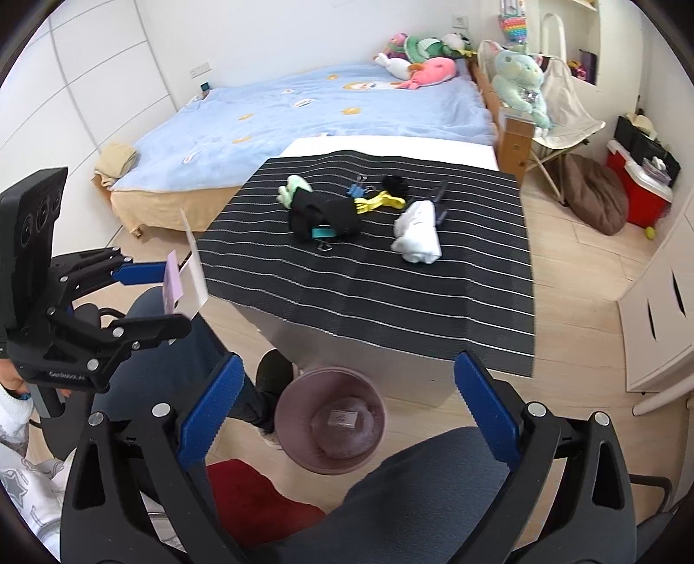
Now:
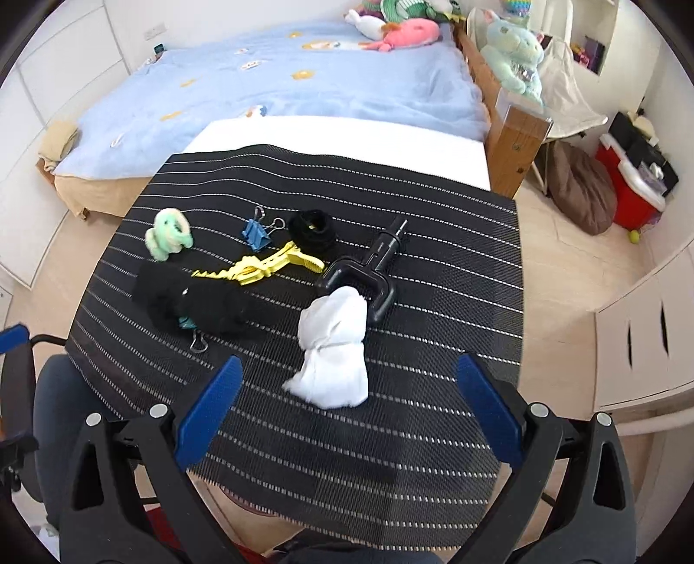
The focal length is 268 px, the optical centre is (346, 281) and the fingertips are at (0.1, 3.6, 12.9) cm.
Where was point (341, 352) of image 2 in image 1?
[423, 225]
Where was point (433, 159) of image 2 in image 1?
[459, 156]
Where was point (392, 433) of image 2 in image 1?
[459, 278]
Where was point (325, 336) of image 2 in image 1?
[414, 218]
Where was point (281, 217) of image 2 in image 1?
[371, 185]
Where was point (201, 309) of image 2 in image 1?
[336, 215]
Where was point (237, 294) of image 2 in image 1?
[355, 215]
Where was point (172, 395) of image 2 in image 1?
[303, 278]
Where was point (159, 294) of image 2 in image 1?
[307, 204]
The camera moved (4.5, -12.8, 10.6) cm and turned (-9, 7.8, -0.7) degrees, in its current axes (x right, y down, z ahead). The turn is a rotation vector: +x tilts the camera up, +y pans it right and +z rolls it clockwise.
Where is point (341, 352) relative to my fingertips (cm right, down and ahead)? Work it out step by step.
In image 1: (423, 225)
Lens distortion: small
Without the rotation = (423, 225) rotated by (9, -7.8, 0.7) degrees = (388, 182)
Disparity in y = 182 - 352 = -170 px
Pixels from centre = 182 - 281 = -99 px
Depth = (focal length · move down - pixels from centre · move ahead) / disparity = (268 · (-12.8) - (-99) · 10.6) / (-170) = (-3430.4 - (-1049.4)) / (-170) = -2381 / (-170) = 14.0 cm
Right of the camera = (x - centre x) · depth / focal length = (341 - 346) · 14.0 / 268 = -0.3 cm
Down from the camera = (y - centre y) · depth / focal length = (352 - 281) · 14.0 / 268 = 3.7 cm
Offset = (right, down, depth) - fingertips = (-0.3, 3.7, 14.0) - (0.1, 3.6, 12.9) = (-0.4, 0.1, 1.1) cm
If I closed now, would that point be between the fingertips? maybe
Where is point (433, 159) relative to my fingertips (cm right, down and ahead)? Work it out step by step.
In image 1: (459, 156)
Lens distortion: too large to triangulate
Depth ≈ 24.6 cm
Right of the camera ≈ 9.0 cm
Down from the camera ≈ -12.6 cm
Offset = (right, down, depth) - fingertips = (9.0, -12.6, 24.6) - (0.1, 3.6, 12.9) = (8.9, -16.2, 11.7) cm
If I closed now, would that point be between the fingertips? no
